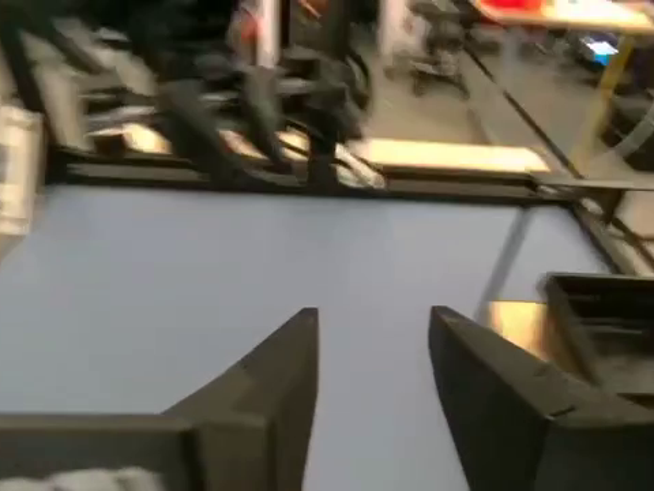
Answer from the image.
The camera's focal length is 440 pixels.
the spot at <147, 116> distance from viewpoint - 0.284 metres
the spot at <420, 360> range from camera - 0.405 metres
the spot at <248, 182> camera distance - 0.609 metres
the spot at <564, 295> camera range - 0.350 metres
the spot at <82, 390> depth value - 0.366 metres
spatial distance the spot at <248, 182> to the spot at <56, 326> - 0.294 metres
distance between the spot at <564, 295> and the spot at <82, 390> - 0.403 metres
